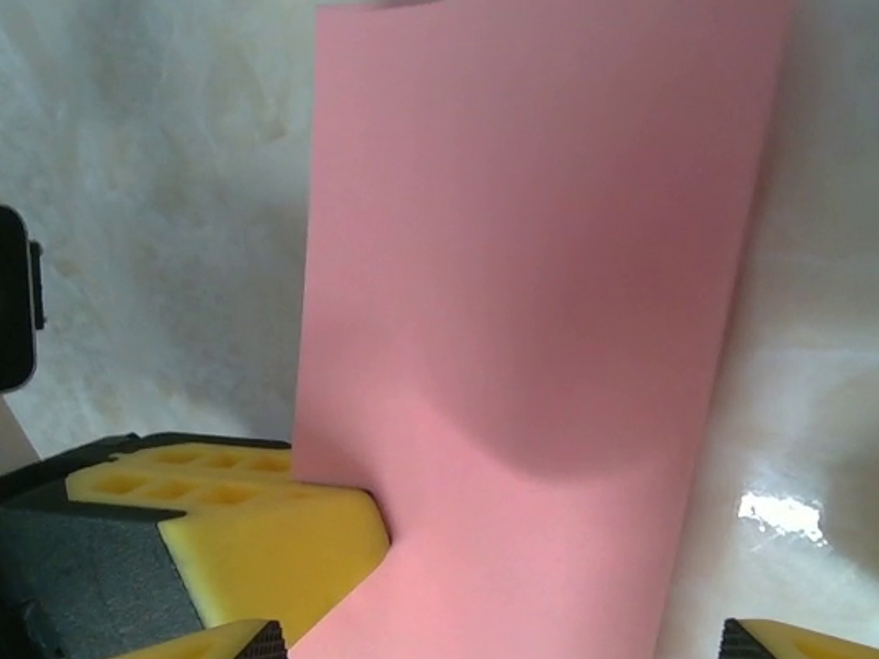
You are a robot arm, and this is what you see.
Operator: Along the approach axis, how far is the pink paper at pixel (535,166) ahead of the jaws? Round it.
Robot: 5 cm
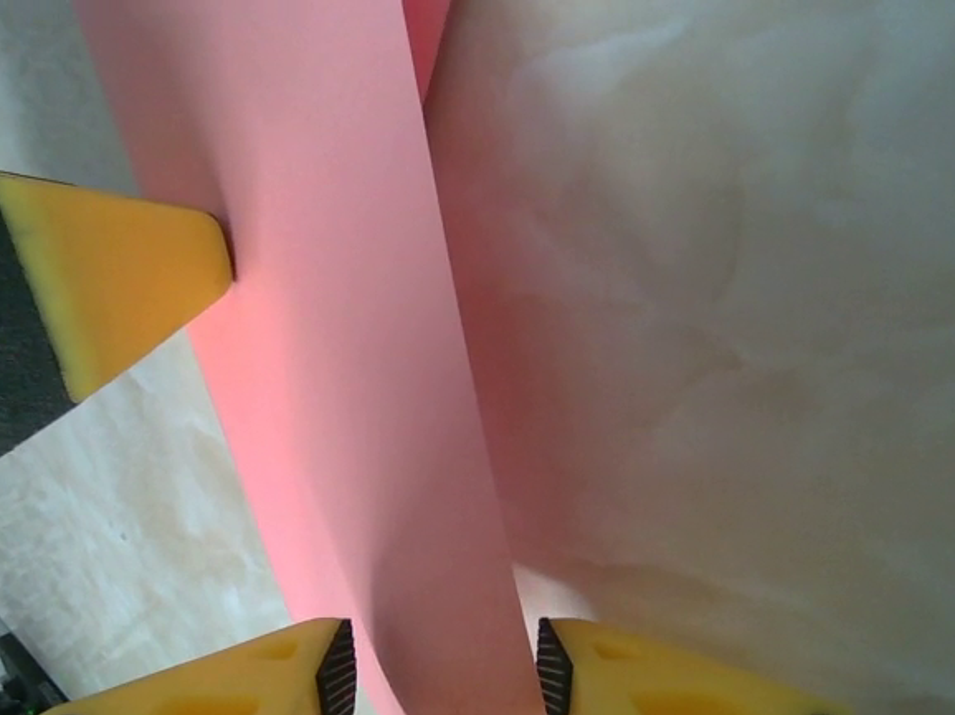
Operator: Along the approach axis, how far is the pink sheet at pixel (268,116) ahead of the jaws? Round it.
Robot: 4 cm
